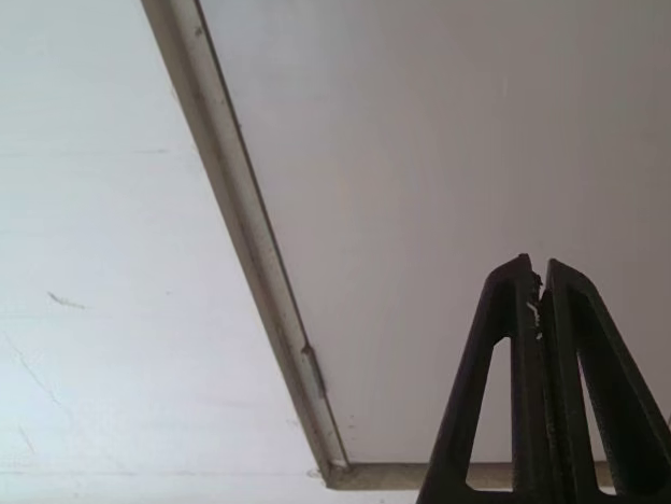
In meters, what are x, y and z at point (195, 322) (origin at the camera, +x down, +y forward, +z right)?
(0.087, 0.899, -0.165)

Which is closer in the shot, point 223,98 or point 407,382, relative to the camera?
point 223,98

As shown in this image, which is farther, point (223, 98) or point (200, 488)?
point (200, 488)

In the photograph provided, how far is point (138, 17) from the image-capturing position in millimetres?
636

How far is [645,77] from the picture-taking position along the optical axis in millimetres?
616

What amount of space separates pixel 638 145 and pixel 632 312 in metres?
0.249

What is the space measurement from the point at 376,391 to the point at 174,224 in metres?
0.383

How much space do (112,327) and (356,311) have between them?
0.300 metres

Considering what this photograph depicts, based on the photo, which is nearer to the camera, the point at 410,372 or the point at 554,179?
the point at 554,179

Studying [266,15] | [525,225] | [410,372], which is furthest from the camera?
[410,372]

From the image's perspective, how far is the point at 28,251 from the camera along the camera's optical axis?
852 mm

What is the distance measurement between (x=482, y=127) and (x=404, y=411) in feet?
1.640

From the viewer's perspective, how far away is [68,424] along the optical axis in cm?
110.2

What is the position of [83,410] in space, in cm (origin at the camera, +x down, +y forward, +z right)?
(22.8, 106.8, -35.1)

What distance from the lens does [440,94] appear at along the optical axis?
0.667m

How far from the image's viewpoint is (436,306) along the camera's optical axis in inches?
34.01

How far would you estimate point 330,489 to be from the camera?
3.770 feet

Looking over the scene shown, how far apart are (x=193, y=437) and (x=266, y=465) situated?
0.121 m

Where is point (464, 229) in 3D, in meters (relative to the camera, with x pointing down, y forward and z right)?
(-0.026, 0.772, 0.144)

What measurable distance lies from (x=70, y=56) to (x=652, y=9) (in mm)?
502

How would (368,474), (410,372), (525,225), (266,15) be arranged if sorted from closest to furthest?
(266,15)
(525,225)
(410,372)
(368,474)

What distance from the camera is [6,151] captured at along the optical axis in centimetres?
75.9

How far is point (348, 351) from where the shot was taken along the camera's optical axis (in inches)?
37.33
